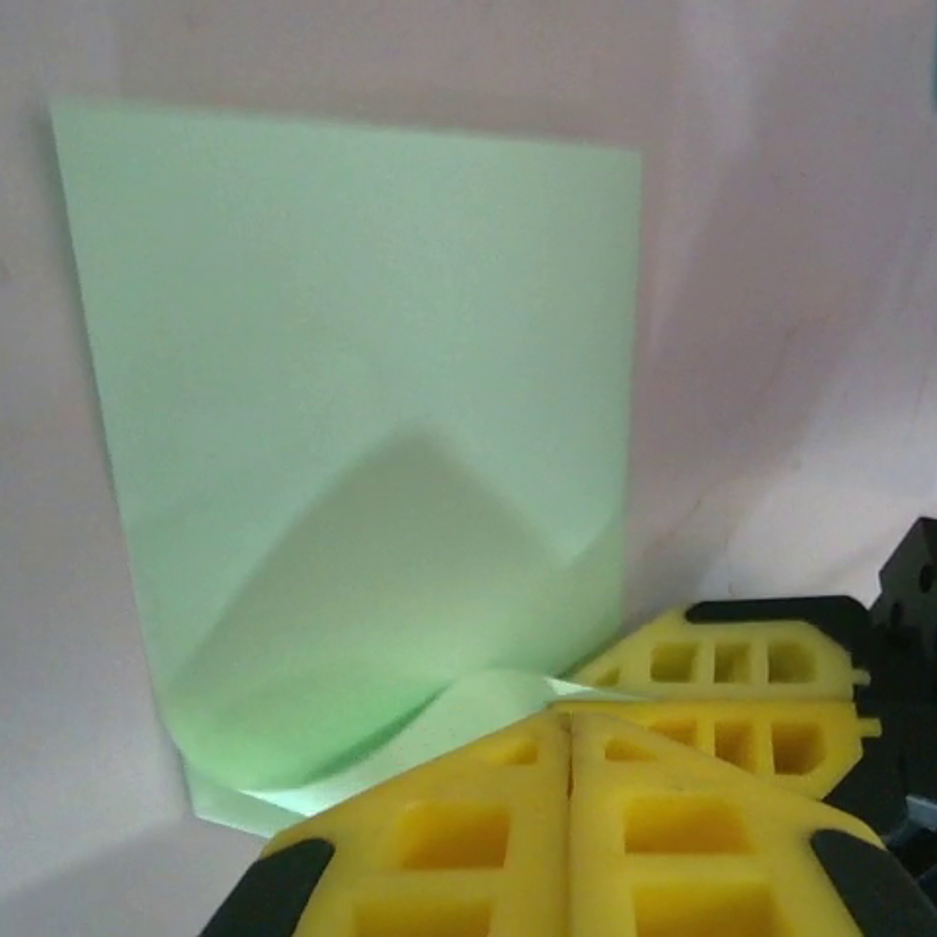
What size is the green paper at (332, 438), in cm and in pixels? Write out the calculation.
True span ≈ 11.0 cm
Edges: (315, 778), (348, 126)
Span in the image = √((348 − 315)² + (778 − 126)²) = 653 px
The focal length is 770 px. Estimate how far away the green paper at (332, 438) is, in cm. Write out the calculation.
Depth = focal length × true span ÷ span in the image = 770 × 11.0 ÷ 653 = 13.0 cm
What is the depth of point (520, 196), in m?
0.147
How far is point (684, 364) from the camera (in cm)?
19.0
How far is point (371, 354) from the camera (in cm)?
13.0
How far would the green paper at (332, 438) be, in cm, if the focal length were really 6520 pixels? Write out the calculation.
Depth = focal length × true span ÷ span in the image = 6520 × 11.0 ÷ 653 = 109.8 cm
